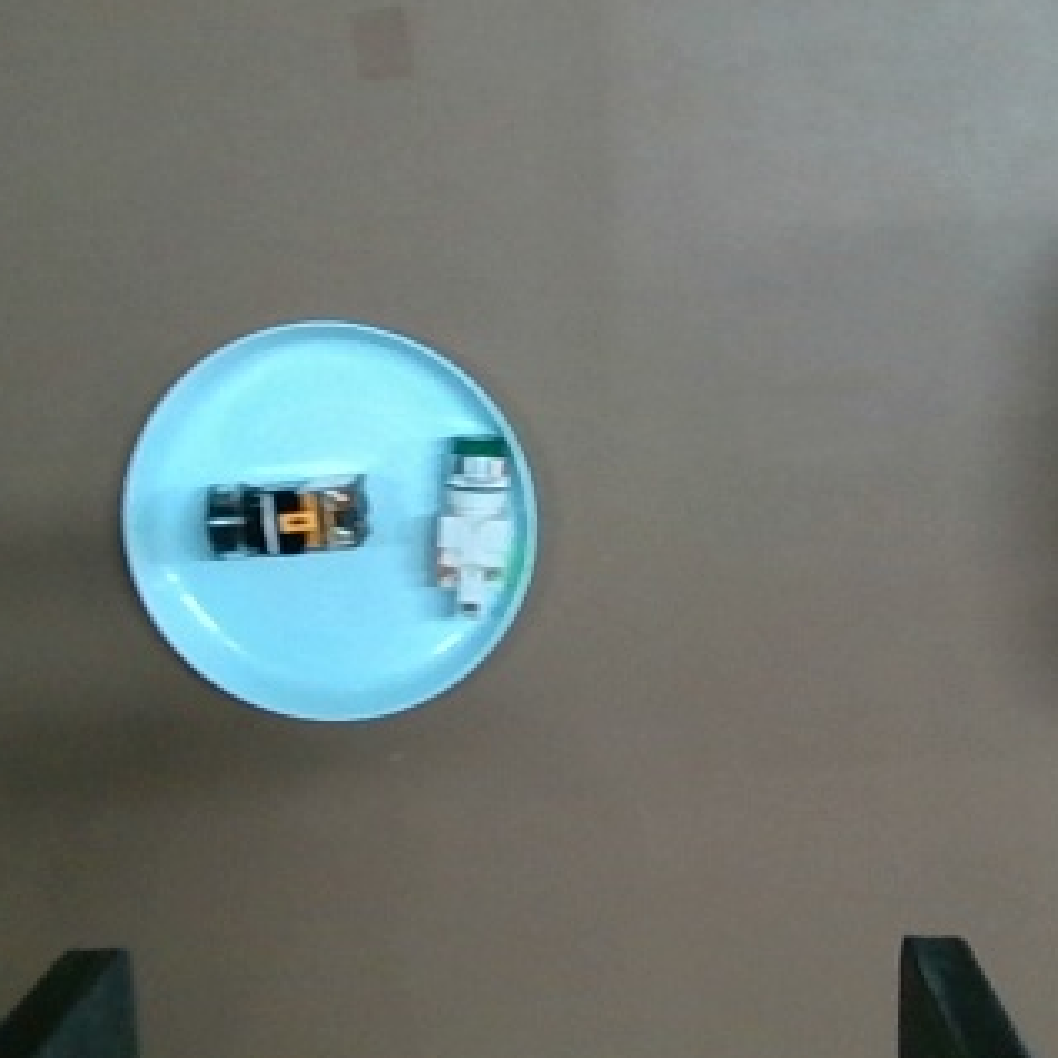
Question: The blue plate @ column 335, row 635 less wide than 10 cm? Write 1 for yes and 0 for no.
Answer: 0

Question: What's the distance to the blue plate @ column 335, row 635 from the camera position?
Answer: About 61.0 cm.

